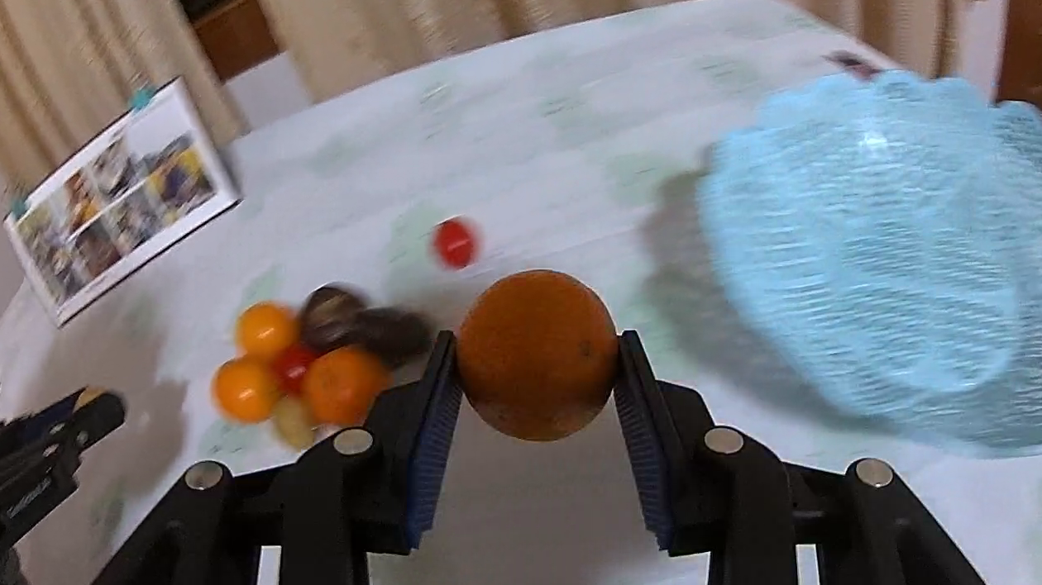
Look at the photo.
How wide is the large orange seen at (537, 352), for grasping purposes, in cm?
3.6 cm
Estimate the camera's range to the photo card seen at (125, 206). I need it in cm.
39.3 cm
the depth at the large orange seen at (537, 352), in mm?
106 mm
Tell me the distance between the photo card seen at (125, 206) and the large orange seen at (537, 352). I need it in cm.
50.5 cm
